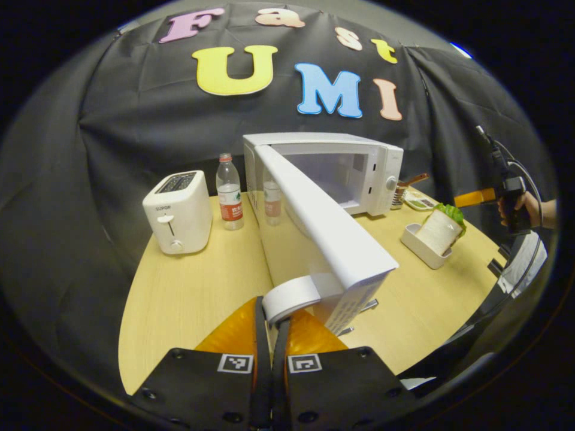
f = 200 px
### From the camera, how far is the point at x=212, y=145? (Unit: cm) Roughly is fine.
approx. 64 cm

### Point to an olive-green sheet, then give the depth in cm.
No olive-green sheet in view, so I can't say.

### Is a white microwave in the frame?
yes

### what is distance of the white toaster to the camera
(Unit: cm) Roughly is fine.
approx. 36 cm

